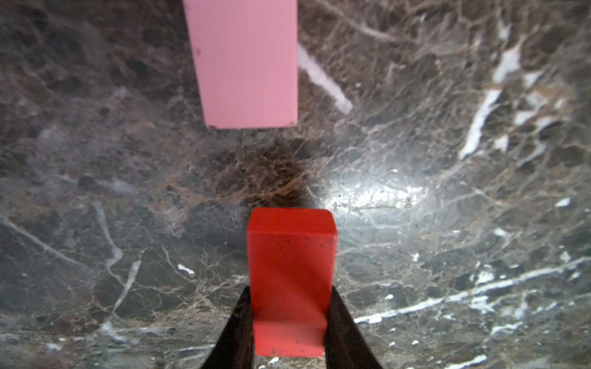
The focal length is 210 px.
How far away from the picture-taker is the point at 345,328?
0.066 metres

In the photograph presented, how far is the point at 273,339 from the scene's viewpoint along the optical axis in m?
0.081

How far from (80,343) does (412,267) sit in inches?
8.23

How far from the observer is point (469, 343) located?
14.7 centimetres

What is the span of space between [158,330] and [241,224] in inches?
3.76

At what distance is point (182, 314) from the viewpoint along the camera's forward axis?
124 mm

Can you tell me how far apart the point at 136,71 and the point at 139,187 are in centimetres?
4.4

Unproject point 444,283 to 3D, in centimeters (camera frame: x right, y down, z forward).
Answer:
(9.0, 5.7, 12.1)

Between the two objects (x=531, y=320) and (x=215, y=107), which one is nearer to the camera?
(x=215, y=107)

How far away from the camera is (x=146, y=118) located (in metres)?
0.078

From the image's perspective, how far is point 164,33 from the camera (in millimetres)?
67

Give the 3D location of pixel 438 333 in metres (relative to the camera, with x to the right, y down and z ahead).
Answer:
(0.101, 0.099, 0.141)

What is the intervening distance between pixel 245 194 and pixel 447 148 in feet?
0.288

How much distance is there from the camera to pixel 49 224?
0.095 meters

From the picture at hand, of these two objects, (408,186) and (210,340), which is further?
(210,340)

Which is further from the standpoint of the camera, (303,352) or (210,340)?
(210,340)

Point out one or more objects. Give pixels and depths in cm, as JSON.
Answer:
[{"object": "pale pink block", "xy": [246, 63], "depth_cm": 5.9}, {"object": "red block", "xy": [291, 249], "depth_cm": 6.7}]

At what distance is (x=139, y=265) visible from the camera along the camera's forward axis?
0.352 feet
